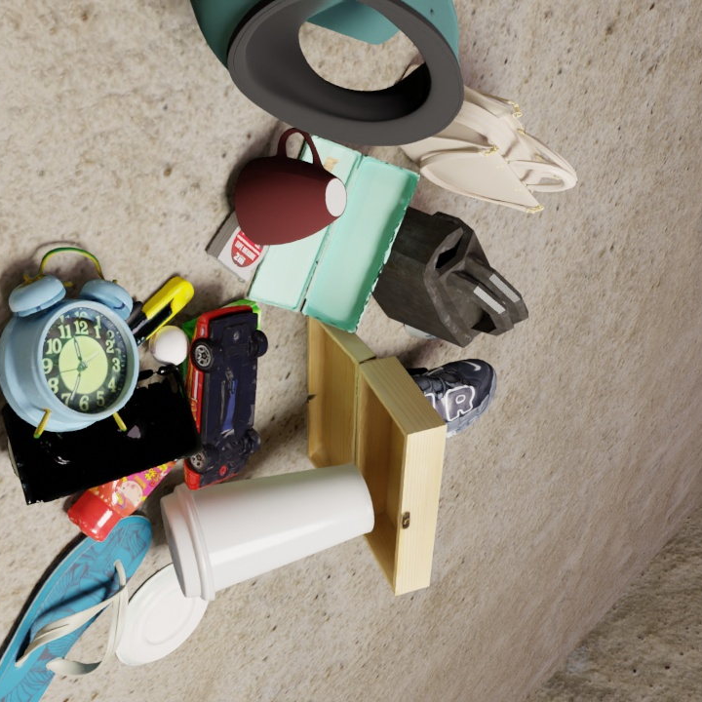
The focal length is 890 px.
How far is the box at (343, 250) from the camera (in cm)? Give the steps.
Opposite edges: (370, 157), (302, 314)
True size across the view ≈ 18.4 cm
Size in pixels = √((370 − 302)² + (314 − 157)²) = 171 px
Distance from the camera = focal length × true size ÷ size in pixels = 890 × 18.4 ÷ 171 = 95.8 cm
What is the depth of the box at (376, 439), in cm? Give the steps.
Opposite edges: (395, 358), (395, 594)
True size across the view ≈ 27.2 cm
Size in pixels = 594 − 358 = 236 px
Distance from the camera = focal length × true size ÷ size in pixels = 890 × 27.2 ÷ 236 = 102.6 cm
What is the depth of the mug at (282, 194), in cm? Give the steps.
Opposite edges: (241, 231), (328, 171)
True size across the view ≈ 10.3 cm
Size in pixels = √((328 − 241)² + (231 − 171)²) = 106 px
Distance from the camera = focal length × true size ÷ size in pixels = 890 × 10.3 ÷ 106 = 86.5 cm
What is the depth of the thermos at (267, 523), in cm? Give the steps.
Opposite edges: (168, 548), (370, 497)
True size across the view ≈ 23.4 cm
Size in pixels = √((370 − 168)² + (548 − 497)²) = 208 px
Distance from the camera = focal length × true size ÷ size in pixels = 890 × 23.4 ÷ 208 = 100.1 cm
